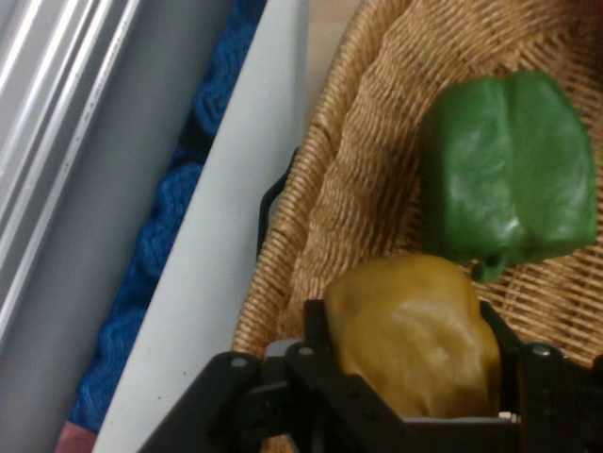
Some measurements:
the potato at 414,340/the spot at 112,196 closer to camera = The potato at 414,340.
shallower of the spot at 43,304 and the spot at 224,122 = The spot at 224,122.
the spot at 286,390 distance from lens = 130 millimeters.
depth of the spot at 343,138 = 249 millimeters.
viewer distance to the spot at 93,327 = 598 millimeters.
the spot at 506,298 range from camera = 269 millimeters.
